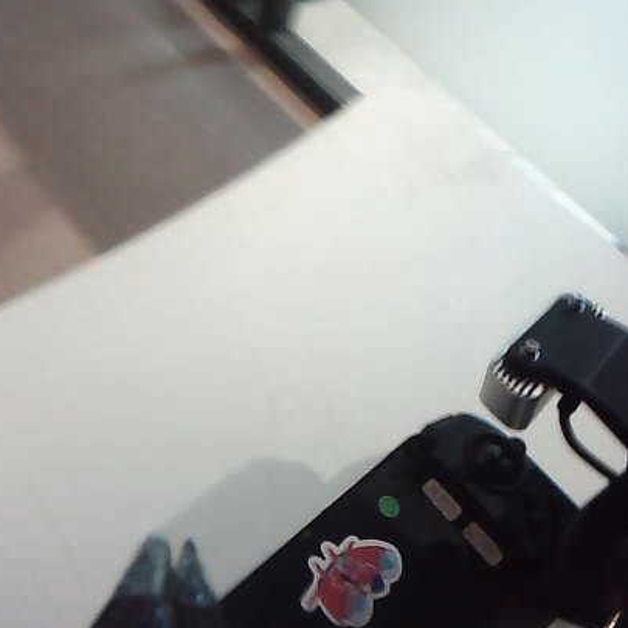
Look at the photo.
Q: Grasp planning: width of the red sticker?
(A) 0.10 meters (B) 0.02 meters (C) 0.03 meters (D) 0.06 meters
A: (C)
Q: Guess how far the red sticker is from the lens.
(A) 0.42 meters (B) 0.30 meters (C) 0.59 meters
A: (B)
